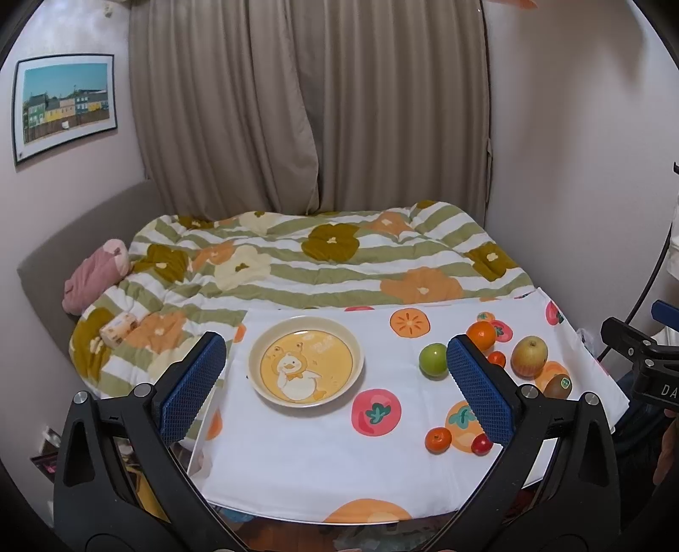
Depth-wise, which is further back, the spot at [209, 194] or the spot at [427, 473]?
The spot at [209, 194].

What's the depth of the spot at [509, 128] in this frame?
1028 millimetres.

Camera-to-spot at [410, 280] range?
901 millimetres.

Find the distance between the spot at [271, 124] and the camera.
1167 millimetres.

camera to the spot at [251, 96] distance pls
1123 millimetres.

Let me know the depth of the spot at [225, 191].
1444 millimetres.

